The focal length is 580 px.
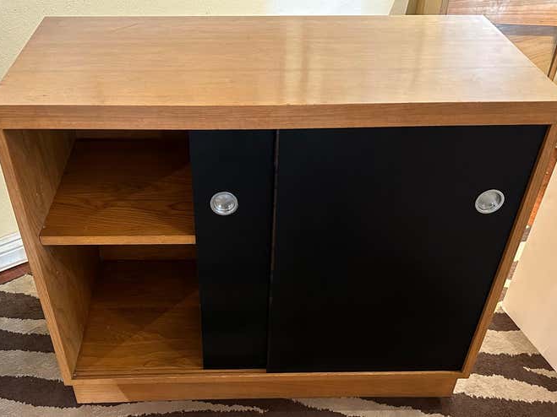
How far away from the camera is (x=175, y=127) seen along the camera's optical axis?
783mm

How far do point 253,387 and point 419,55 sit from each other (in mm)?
714

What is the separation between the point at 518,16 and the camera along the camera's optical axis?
5.78 feet

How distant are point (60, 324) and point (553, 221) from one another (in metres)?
1.01

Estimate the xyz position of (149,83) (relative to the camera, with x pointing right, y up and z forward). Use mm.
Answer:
(-184, 179, 825)

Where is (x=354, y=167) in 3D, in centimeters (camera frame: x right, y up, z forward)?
(11, 6, 85)

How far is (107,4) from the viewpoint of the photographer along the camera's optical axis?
4.26ft

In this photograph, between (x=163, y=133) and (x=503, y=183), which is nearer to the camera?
(x=503, y=183)

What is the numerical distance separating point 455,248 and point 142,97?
1.78 ft

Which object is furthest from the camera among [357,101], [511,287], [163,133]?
[511,287]

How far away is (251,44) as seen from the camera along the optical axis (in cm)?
97

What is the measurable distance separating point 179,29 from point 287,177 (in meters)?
0.37

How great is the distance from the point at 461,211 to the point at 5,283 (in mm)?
1118

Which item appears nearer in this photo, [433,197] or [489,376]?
[433,197]

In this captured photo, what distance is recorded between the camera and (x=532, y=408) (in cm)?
120

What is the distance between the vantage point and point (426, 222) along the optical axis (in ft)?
2.99

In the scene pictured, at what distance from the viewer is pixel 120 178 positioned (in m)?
1.03

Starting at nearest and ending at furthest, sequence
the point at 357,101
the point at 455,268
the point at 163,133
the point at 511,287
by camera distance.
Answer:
the point at 357,101
the point at 455,268
the point at 163,133
the point at 511,287

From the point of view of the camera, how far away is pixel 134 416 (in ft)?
3.81

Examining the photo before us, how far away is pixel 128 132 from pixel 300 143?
465 mm

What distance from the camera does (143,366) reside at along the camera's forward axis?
1.12 m

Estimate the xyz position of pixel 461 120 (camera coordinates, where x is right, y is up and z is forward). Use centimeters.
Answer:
(25, 12, 80)
